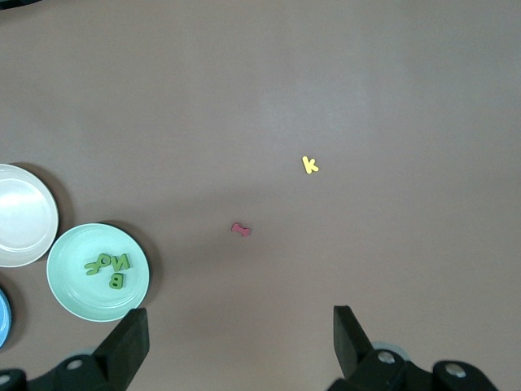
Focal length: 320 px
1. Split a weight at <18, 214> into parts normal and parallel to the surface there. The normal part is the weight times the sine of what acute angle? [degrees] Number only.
88
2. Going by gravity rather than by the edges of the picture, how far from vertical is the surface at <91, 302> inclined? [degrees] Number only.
72
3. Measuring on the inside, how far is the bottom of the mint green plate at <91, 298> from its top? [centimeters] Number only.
1.9
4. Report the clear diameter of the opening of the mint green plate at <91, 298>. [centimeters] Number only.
18.3
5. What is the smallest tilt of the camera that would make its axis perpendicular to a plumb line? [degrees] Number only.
82
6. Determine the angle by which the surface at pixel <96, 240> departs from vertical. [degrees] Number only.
85
